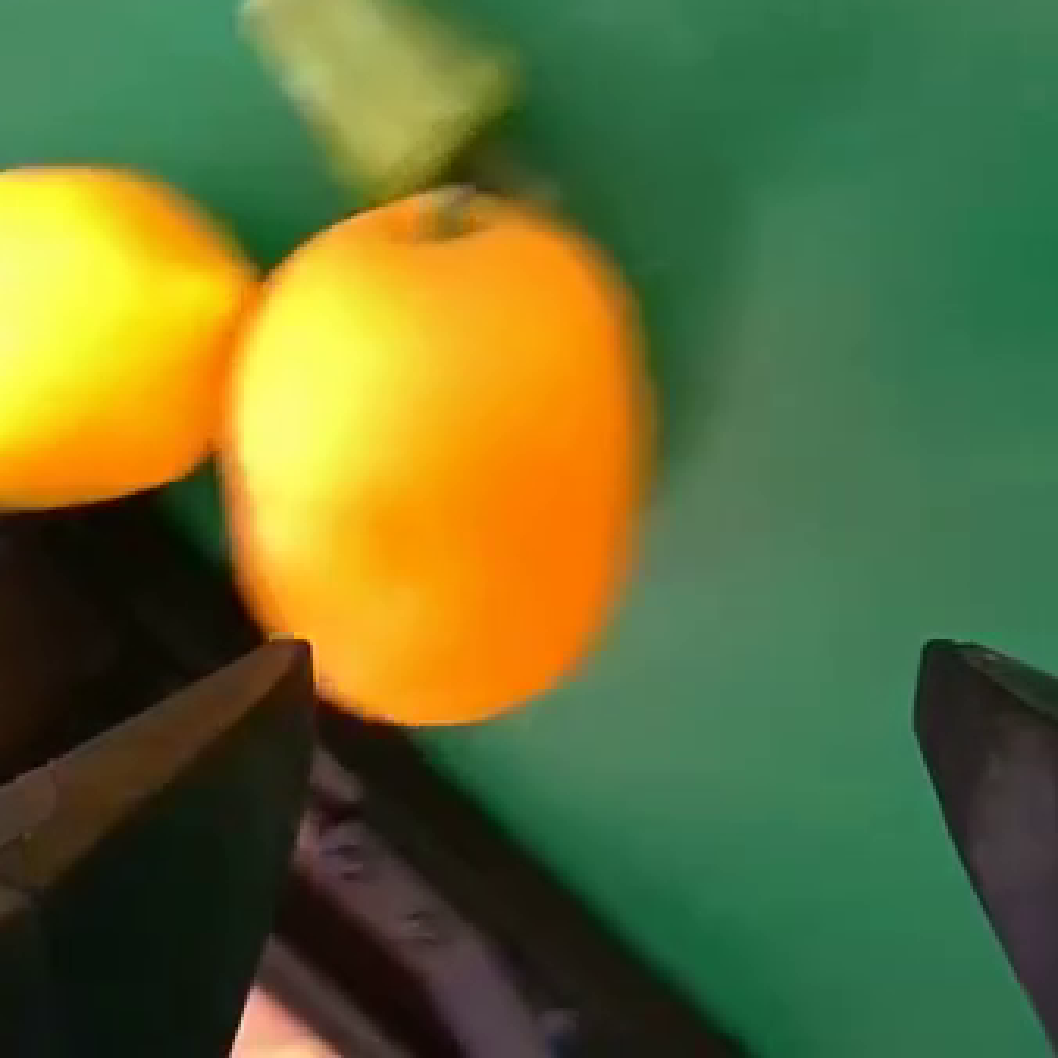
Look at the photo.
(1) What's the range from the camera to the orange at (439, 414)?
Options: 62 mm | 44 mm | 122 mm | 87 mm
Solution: 122 mm
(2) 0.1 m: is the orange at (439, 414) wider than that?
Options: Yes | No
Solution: No
